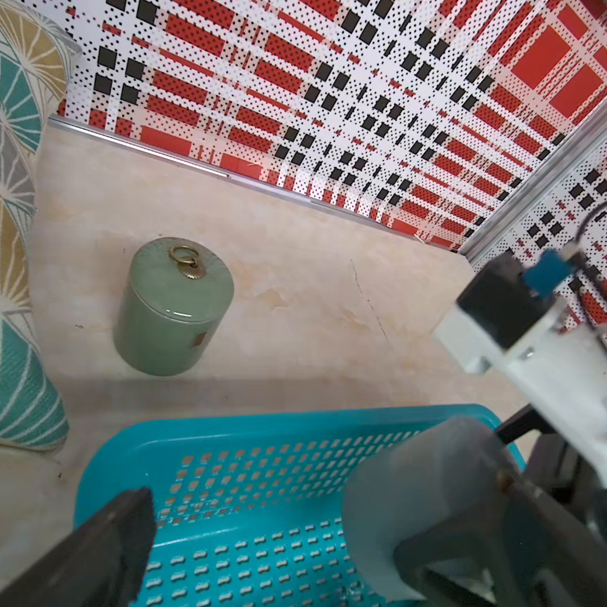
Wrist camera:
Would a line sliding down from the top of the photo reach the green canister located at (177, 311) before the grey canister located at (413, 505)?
yes
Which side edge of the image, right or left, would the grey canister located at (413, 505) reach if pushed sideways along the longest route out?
left
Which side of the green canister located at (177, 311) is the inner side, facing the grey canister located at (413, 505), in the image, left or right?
right
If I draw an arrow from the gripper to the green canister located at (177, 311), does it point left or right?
left
